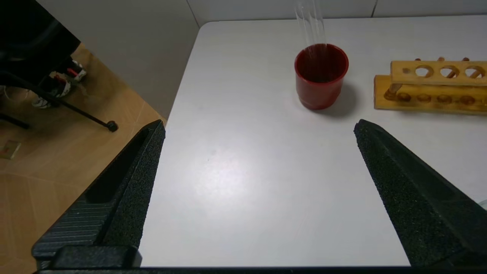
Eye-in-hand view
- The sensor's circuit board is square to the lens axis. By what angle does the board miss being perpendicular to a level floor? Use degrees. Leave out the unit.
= 64
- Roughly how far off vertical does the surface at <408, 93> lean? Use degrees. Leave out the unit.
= 81
